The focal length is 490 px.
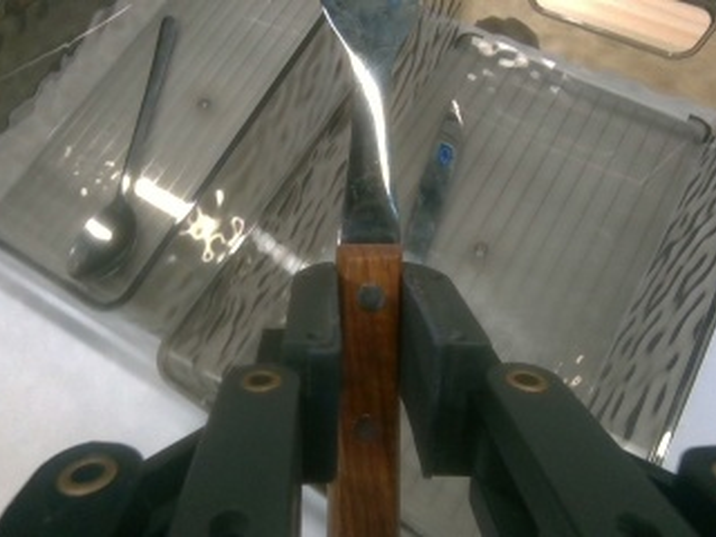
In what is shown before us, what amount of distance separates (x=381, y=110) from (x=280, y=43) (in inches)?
9.94

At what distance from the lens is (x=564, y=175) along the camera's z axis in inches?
10.65

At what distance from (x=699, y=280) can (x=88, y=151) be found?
0.310 m

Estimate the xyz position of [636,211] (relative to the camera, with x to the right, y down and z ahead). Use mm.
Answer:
(144, -30, 263)

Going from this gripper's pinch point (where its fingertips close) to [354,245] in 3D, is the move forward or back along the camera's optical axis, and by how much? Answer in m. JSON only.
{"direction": "back", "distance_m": 0.029}

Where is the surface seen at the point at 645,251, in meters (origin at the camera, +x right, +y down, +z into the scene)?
(0.144, -0.008, 0.254)

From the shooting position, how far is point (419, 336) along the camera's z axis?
77 mm

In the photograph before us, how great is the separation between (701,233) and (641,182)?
0.218 ft

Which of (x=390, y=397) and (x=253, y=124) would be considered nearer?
(x=390, y=397)

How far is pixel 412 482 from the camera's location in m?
0.215

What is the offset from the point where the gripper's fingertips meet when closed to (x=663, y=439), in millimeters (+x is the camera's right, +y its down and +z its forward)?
(91, 45, 41)

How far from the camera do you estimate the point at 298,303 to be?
0.263 ft

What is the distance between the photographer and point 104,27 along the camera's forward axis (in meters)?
0.291

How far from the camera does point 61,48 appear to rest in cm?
27.0

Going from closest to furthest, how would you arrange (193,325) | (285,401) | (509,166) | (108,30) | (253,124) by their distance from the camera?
(285,401), (193,325), (253,124), (509,166), (108,30)

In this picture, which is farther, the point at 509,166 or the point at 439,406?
the point at 509,166

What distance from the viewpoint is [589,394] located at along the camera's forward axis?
22.9 centimetres

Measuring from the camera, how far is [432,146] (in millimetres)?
277

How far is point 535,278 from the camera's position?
250 mm

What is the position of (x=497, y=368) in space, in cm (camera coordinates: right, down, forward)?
(2.0, 1.4, 7.2)

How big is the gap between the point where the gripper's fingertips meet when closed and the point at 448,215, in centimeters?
16.0

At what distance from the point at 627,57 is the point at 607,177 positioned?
0.065m

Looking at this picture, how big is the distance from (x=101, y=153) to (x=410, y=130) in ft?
0.598

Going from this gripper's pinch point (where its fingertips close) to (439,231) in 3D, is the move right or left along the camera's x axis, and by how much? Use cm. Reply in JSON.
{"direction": "right", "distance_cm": 4.1}

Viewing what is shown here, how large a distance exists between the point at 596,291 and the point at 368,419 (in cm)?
20.0

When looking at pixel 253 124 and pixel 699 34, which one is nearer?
pixel 253 124

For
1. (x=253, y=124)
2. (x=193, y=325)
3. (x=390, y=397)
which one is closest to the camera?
(x=390, y=397)
